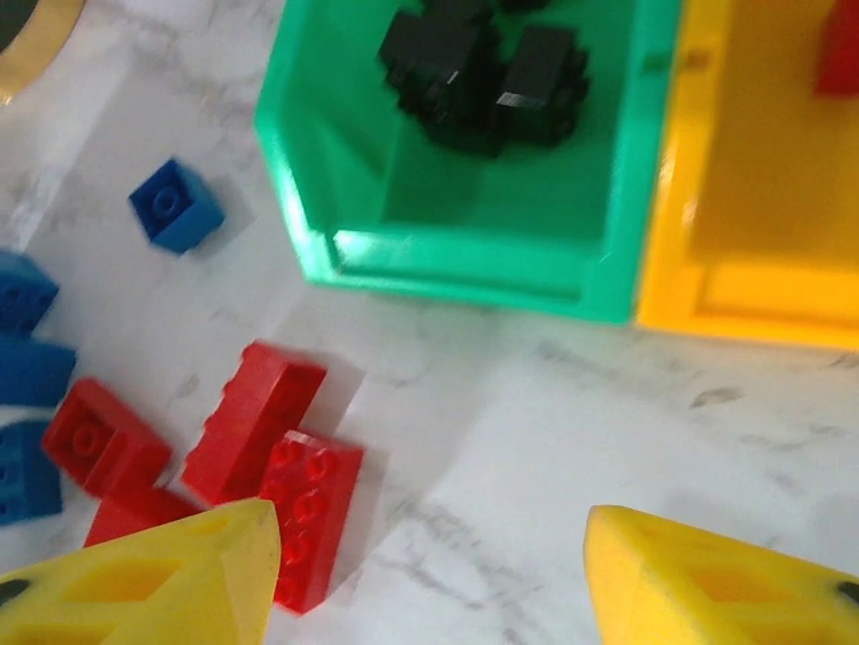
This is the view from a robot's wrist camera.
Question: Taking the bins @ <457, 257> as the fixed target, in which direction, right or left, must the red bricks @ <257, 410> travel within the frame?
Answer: right

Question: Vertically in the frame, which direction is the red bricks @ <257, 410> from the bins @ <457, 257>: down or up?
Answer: down

